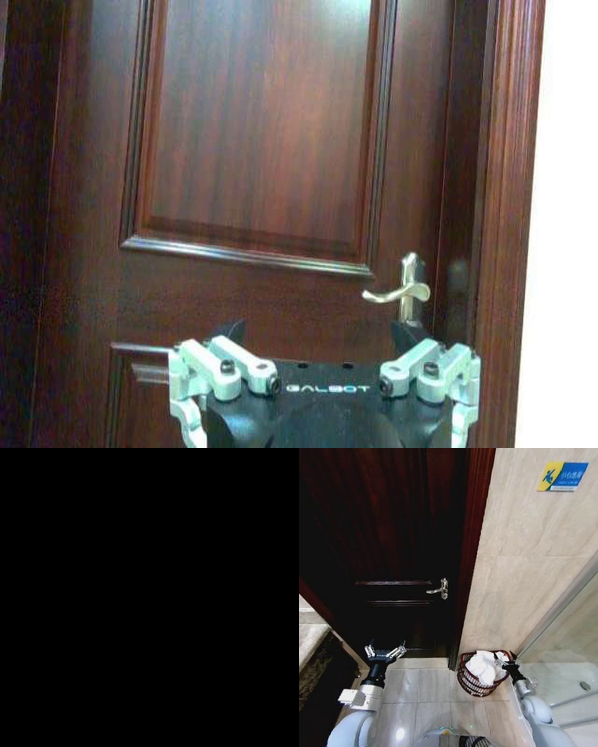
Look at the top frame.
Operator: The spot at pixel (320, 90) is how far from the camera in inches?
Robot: ~21.5 inches
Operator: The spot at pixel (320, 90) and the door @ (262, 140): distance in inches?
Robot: ~4.9 inches
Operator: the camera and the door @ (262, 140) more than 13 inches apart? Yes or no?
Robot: Yes
